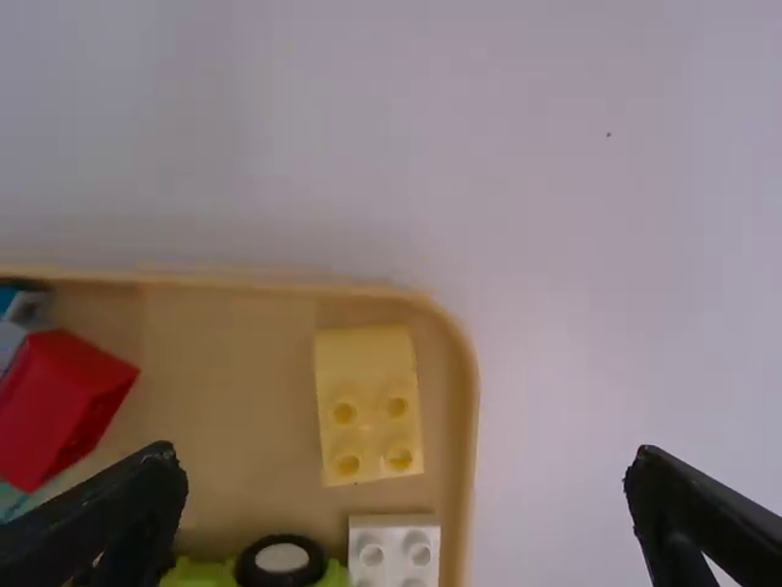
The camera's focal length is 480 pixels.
the tan tray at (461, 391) lateral displacement from the gripper axis (mm; count right as positive):
+21
end effector to the tan tray axial (mm):
70
the corner block offset left or right of the fingertips (mm; positive means right):
-11
gripper advance to level with the corner block (mm):
51
